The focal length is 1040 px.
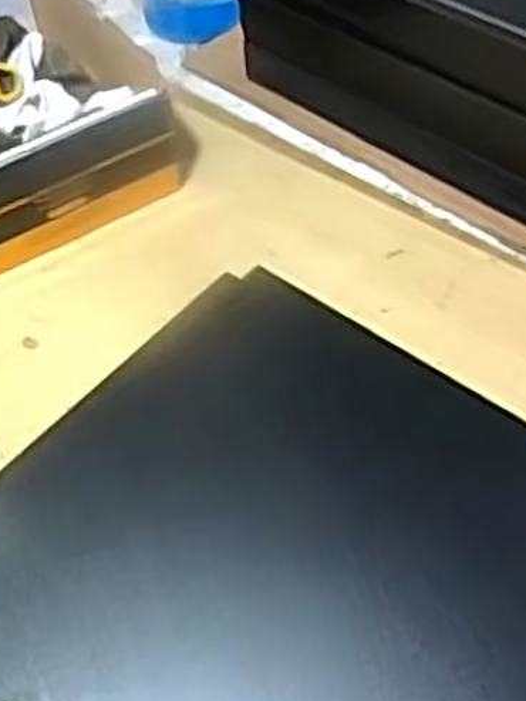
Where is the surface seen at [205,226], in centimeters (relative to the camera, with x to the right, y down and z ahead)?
(-4.8, -10.4, 86.8)

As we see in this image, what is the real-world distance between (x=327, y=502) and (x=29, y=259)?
374 millimetres

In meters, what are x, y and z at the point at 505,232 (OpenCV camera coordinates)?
(0.200, -0.098, 0.857)

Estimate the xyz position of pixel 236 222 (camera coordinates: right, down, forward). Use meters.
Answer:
(-0.022, -0.108, 0.870)

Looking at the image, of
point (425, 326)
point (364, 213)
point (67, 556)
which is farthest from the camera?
point (364, 213)

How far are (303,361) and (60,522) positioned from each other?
0.526 ft

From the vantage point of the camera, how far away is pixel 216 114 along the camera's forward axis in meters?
0.963

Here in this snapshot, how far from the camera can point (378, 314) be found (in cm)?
80.2

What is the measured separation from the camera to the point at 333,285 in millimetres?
822

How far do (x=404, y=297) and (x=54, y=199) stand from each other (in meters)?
0.287

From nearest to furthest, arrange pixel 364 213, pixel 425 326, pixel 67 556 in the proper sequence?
pixel 67 556, pixel 425 326, pixel 364 213

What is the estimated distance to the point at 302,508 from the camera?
580 mm

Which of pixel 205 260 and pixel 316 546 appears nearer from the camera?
pixel 316 546

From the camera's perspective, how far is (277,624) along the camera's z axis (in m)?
0.565

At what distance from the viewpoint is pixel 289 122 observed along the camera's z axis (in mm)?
968

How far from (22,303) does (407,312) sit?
0.304 meters

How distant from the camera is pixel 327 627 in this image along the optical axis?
56.8 centimetres

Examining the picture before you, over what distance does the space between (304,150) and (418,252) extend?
17.3 centimetres

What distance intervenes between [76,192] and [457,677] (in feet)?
1.558

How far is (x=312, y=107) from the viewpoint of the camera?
977mm

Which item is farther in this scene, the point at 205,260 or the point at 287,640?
the point at 205,260

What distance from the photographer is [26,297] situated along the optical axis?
0.831 meters

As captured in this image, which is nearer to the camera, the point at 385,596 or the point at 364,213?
the point at 385,596
